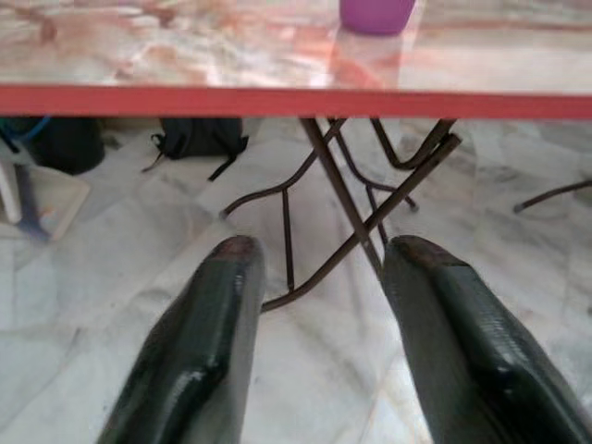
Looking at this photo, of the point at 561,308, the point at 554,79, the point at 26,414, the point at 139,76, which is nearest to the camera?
the point at 139,76

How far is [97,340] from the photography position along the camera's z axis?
88.3 cm

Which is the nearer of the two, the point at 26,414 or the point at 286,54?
the point at 286,54

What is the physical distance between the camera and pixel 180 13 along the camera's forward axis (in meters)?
0.315

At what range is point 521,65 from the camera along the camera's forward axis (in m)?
0.277

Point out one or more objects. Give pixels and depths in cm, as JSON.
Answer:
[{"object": "folding legs", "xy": [356, 212], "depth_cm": 64.4}]

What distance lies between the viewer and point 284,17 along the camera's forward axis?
1.067 ft

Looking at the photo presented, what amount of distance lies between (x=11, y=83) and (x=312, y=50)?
7.33 inches

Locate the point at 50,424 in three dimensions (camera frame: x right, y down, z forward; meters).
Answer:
(-0.510, 0.410, 0.765)

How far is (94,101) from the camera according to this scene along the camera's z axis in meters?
0.217

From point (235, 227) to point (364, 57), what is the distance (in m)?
0.954

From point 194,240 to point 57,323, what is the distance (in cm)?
40.0

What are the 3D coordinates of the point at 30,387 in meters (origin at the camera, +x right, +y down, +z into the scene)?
(-0.581, 0.354, 0.809)

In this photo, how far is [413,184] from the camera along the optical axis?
625 millimetres

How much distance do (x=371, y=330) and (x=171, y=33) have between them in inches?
32.55

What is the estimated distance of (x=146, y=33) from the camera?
274mm

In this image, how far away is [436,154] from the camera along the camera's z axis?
0.571 meters

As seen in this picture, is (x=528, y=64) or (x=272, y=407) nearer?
(x=528, y=64)
